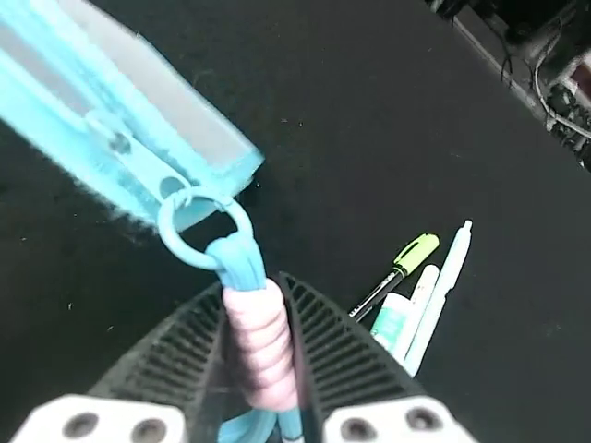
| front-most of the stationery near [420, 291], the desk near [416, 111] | stationery |
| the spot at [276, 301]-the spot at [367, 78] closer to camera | spot at [276, 301] |
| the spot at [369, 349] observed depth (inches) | 3.8 |
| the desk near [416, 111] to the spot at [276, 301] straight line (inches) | 11.6 |
